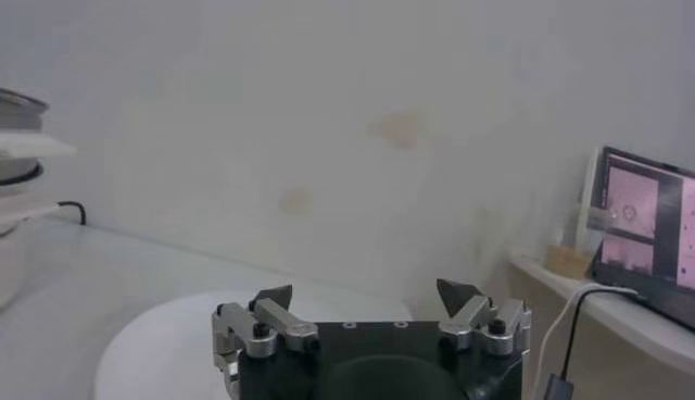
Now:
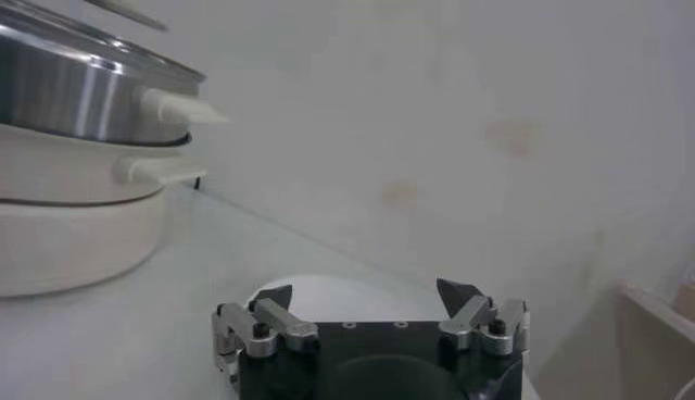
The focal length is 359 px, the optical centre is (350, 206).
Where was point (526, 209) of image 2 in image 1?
[415, 197]
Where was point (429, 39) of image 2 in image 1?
[301, 47]
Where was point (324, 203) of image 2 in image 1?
[222, 218]
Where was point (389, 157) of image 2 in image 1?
[280, 164]
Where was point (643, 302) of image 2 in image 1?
[522, 266]
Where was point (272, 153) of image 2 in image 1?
[160, 175]
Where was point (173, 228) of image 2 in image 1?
[44, 268]
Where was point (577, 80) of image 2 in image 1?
[439, 75]
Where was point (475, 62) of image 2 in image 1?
[346, 65]
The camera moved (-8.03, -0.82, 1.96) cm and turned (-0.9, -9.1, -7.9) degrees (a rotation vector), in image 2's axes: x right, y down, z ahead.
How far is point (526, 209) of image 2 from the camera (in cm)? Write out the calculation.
In image 1: (415, 197)
Lens distortion: small
Without the rotation = (415, 197) rotated by (0.9, 9.1, 7.9) degrees = (477, 204)
Parallax in x = 477 − 526 = -49 px
Pixels from centre = 477 − 350 = 127 px
Depth = (focal length × move right − pixels from centre × move ahead) ÷ parallax = (359 × (-8.03) − 127 × 1.96) ÷ (-49) = (-2882.77 − 248.92) ÷ (-49) = -3131.69 ÷ (-49) = 63.9 cm
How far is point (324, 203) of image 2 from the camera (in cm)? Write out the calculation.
In image 1: (222, 218)
Lens distortion: small
Without the rotation = (222, 218) rotated by (0.9, 9.1, 7.9) degrees = (283, 199)
Parallax in x = 283 − 324 = -41 px
Pixels from centre = 283 − 350 = -67 px
Depth = (focal length × move right − pixels from centre × move ahead) ÷ parallax = (359 × (-8.03) − (-67) × 1.96) ÷ (-41) = (-2882.77 − (-131.32)) ÷ (-41) = -2751.45 ÷ (-41) = 67.1 cm
